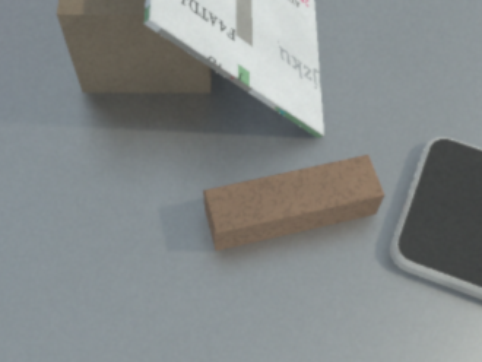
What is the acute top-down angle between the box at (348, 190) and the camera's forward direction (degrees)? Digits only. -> 74
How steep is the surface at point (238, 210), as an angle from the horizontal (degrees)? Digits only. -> 0
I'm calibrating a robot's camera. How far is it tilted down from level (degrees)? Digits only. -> 60
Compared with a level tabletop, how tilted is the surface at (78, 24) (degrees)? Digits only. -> 90
